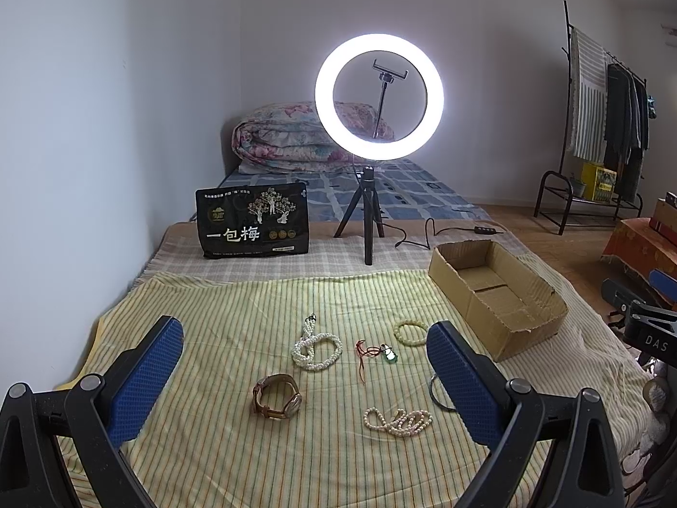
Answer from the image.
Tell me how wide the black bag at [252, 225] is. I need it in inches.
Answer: 5.9 inches
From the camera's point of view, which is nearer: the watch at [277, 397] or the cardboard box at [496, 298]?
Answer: The watch
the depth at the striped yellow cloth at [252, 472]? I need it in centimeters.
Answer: 23.3 centimeters
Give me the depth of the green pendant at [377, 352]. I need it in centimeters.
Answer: 38.7 centimeters
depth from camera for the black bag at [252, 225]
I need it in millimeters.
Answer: 623 millimeters
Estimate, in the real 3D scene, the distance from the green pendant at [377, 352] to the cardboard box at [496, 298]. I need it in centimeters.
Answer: 27.9 centimeters
